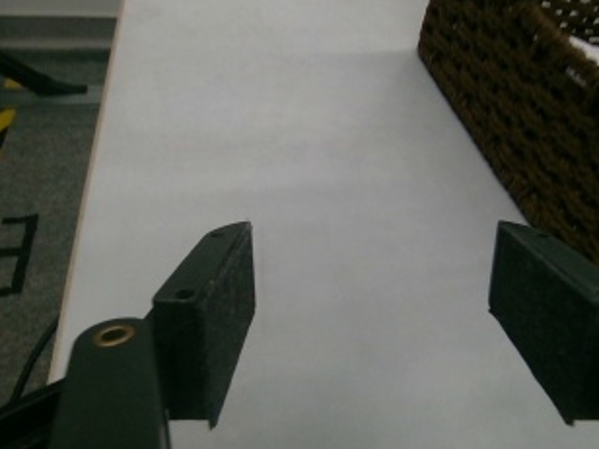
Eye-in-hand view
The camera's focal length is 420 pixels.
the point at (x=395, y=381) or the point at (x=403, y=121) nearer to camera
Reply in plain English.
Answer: The point at (x=395, y=381) is nearer.
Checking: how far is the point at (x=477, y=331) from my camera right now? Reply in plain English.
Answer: Approximately 0.166m.
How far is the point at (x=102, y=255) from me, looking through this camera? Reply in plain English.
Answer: Maybe 0.179m.
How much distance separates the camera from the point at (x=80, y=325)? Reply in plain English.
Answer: That's 0.161m.
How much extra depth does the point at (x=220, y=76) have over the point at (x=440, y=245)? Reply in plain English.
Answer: Roughly 0.072m farther from the camera.
